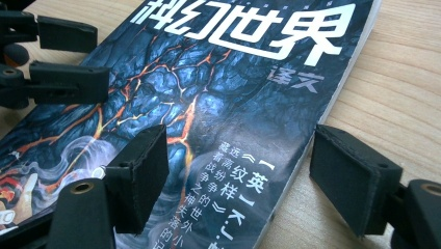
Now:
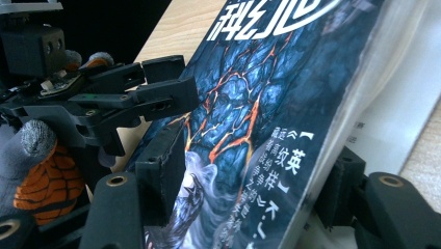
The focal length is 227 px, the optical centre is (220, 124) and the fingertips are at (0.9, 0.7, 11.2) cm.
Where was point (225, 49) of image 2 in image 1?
[152, 37]
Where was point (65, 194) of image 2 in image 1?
out of view
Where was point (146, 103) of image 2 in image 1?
[41, 85]
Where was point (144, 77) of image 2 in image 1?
[36, 34]
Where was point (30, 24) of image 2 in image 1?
out of view
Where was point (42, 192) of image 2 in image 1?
out of view
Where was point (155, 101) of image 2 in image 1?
[55, 86]
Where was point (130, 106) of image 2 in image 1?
[18, 85]
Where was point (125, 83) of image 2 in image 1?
[5, 34]
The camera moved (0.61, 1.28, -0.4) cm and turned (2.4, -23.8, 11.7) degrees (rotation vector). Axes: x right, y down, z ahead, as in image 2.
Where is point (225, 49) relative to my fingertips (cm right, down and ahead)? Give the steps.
Same point in image 1: (152, 37)
Lens distortion: small
Without the rotation = (152, 37) rotated by (-2.4, 23.8, -11.7) degrees = (234, 57)
Parallax in x = 234 - 225 = 9 px, too small to triangulate
Depth ≈ 18.8 cm
Right of the camera = (x - centre x) · depth / focal length = (225 - 220) · 18.8 / 227 = 0.4 cm
Down from the camera = (y - centre y) · depth / focal length = (49 - 124) · 18.8 / 227 = -6.2 cm
Offset = (right, down, depth) - fingertips = (0.4, -6.2, 18.8) - (0.9, 0.7, 11.2) = (-0.5, -6.9, 7.6) cm
Between the fingers? no
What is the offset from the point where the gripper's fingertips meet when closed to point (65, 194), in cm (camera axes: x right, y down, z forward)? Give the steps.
Same point in image 1: out of view, so can't triangulate
Depth ≈ 18.7 cm
Right of the camera ≈ -12.9 cm
Down from the camera ≈ 5.9 cm
Offset = (right, down, depth) - fingertips = (-12.9, 5.9, 18.7) - (0.9, 0.7, 11.2) = (-13.8, 5.2, 7.5) cm
Between the fingers? no
